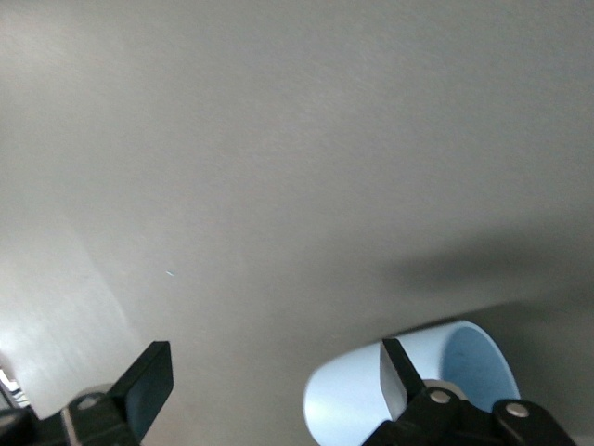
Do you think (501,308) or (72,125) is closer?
(501,308)

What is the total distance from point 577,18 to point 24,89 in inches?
18.53

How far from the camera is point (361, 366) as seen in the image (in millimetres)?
194

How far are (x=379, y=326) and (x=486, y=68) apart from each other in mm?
157

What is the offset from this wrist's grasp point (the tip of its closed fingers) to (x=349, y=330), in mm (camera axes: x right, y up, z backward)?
(44, -9, -83)

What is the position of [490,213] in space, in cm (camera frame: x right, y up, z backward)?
(9.2, 0.7, -17.4)

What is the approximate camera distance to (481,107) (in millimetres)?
161

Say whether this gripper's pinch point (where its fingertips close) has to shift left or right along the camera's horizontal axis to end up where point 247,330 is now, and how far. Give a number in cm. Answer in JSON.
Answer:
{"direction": "left", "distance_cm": 3.5}

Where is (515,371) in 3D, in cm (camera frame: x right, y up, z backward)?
(11.7, -7.8, -19.3)

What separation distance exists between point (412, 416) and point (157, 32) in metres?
0.276

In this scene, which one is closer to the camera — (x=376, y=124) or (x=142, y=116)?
(x=376, y=124)

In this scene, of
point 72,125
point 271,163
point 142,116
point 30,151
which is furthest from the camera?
point 30,151

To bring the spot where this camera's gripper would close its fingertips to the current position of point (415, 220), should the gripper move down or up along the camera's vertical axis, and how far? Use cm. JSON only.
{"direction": "up", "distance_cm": 6.6}

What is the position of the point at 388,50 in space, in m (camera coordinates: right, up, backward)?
(0.043, 0.086, -0.174)

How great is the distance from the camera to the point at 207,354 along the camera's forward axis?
358 mm

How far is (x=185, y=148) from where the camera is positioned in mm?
275

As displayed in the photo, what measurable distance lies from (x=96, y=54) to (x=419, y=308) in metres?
0.316

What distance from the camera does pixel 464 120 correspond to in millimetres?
166

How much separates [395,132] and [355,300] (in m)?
0.110

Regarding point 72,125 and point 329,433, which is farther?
point 72,125

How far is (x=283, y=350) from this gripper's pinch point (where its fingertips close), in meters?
0.134

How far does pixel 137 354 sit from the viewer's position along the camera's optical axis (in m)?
0.447

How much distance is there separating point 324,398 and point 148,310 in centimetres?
26.2

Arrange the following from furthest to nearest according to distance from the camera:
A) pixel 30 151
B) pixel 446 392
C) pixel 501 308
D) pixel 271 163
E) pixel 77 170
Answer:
pixel 30 151 > pixel 77 170 > pixel 271 163 > pixel 501 308 > pixel 446 392

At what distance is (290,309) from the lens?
0.894 ft

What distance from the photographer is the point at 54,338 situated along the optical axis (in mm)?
607

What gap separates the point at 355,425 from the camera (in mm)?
182
